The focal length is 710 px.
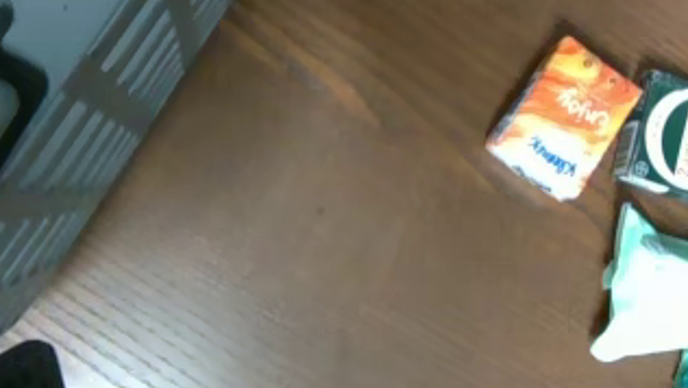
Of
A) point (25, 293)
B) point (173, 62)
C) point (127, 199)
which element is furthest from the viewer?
point (127, 199)

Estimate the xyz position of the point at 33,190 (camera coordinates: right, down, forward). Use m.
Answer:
(-0.085, -0.001, 0.201)

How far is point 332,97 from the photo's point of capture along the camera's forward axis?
38.0 cm

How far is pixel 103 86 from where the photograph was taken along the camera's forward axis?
0.655ft

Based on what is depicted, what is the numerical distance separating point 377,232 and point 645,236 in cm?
14.0

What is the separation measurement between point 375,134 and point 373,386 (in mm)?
132

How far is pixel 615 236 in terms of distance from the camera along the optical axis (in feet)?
1.28

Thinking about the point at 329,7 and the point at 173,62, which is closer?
the point at 173,62

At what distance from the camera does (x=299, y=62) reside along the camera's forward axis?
38.0 centimetres

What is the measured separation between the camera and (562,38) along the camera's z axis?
0.39 metres

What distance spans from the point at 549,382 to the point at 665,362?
0.224 ft

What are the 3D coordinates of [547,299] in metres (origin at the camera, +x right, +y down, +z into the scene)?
(0.112, 0.058, 0.386)

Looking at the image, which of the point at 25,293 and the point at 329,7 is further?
the point at 329,7

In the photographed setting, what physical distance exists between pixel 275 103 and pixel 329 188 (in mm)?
54

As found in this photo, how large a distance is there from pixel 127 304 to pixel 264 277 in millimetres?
68

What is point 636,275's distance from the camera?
35.8cm

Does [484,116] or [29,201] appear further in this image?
[484,116]

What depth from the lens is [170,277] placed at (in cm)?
37.0

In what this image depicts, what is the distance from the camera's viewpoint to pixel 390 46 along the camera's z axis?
0.38m

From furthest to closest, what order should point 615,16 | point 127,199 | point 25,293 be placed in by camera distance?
point 615,16 > point 127,199 > point 25,293

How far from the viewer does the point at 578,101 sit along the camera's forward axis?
14.21 inches

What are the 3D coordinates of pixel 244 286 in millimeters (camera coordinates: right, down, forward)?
(-50, 47, 373)

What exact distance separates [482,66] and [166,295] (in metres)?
0.21
